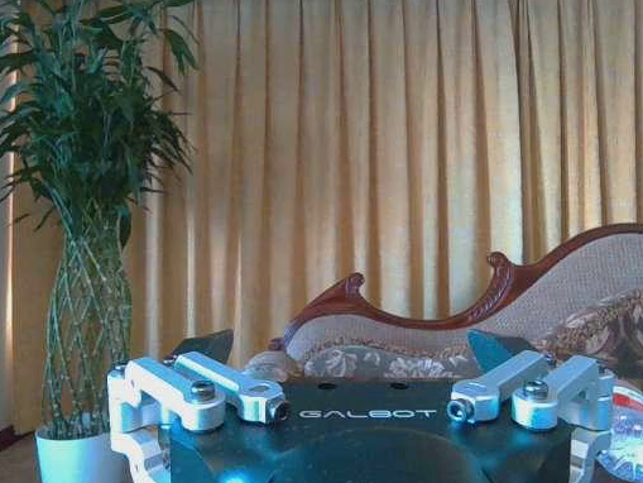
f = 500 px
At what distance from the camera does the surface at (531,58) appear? about 2.46 m
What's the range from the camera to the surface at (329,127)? about 2.52 m
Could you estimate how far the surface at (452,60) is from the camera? about 2.47 m
